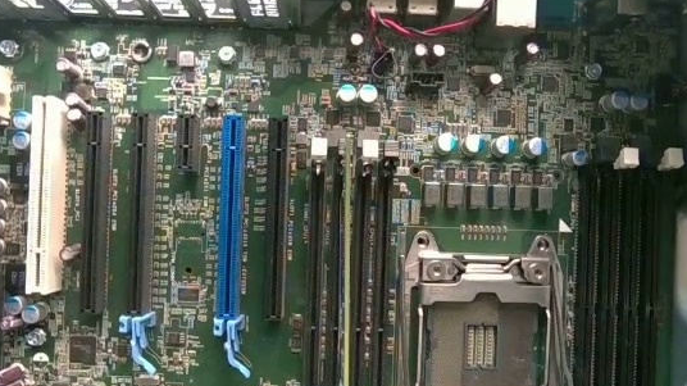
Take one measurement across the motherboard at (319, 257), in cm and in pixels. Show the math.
Actual size ≈ 30.9 cm
Edges: (4, 272), (666, 241)
Size in pixels = √((666 − 4)² + (272 − 241)²) = 663 px
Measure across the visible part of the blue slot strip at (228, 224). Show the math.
Actual size ≈ 11.0 cm
Edges: (226, 116), (231, 366)
Size in pixels = √((231 − 226)² + (366 − 116)²) = 250 px
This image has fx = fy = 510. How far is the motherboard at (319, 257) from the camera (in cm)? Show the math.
Distance = focal length × actual size / size in pixels = 510 × 30.9 / 663 = 23.8 cm
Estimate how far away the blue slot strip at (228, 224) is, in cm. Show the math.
Distance = focal length × actual size / size in pixels = 510 × 11.0 / 250 = 22.4 cm
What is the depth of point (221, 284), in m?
0.225
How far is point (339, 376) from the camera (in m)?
0.232
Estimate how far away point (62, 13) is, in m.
0.225
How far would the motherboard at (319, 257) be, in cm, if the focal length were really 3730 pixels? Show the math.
Distance = focal length × actual size / size in pixels = 3730 × 30.9 / 663 = 173.8 cm
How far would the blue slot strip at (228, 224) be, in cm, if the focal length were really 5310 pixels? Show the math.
Distance = focal length × actual size / size in pixels = 5310 × 11.0 / 250 = 233.6 cm
